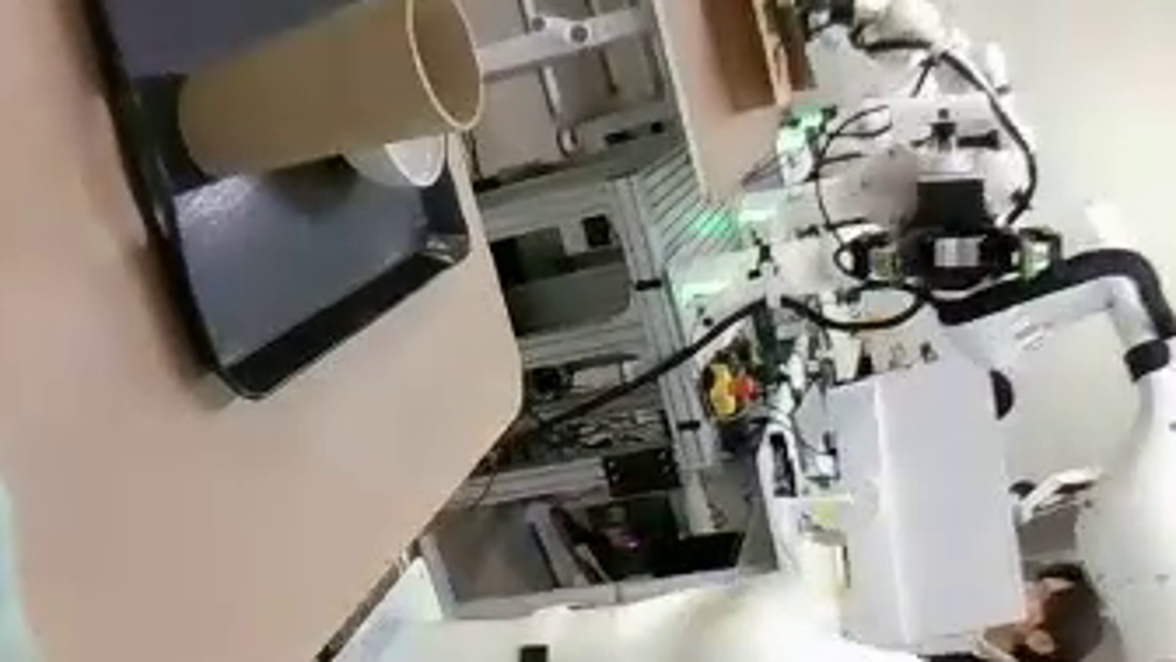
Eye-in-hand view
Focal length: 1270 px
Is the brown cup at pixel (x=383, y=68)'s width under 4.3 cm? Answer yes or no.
No.
